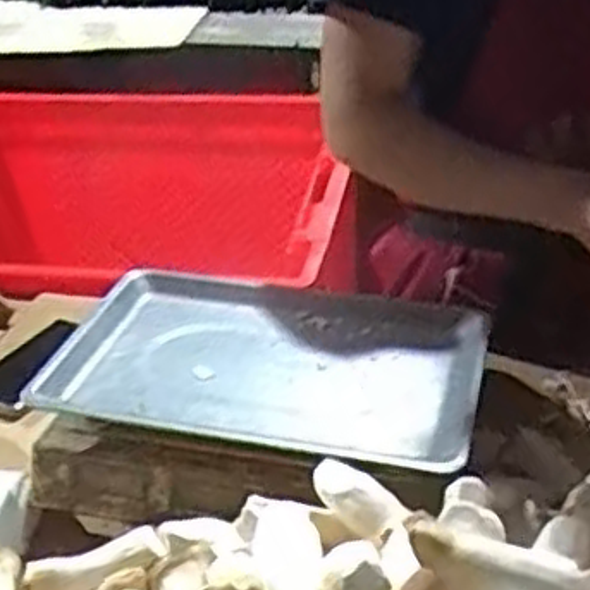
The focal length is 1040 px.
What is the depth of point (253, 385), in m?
0.84
